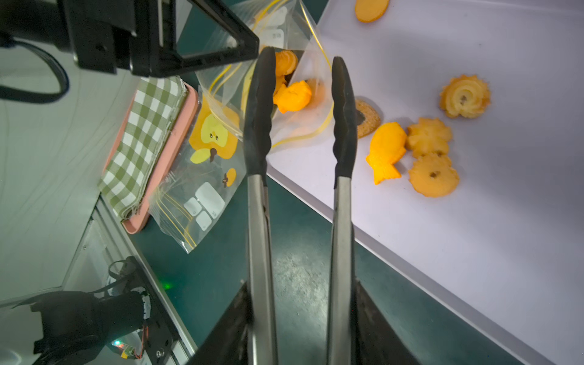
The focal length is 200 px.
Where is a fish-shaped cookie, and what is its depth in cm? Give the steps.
Location: (385, 151)
Endpoints: (370, 150), (402, 156)
Apparent size = √((402 − 370)² + (156 − 150)²) = 33 px
Actual size ≈ 3.3 cm
Depth = focal length × actual size / apparent size = 200 × 3.3 / 33 = 20.0 cm
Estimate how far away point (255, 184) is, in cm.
8.4
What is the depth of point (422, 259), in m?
0.204
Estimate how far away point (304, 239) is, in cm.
26.3
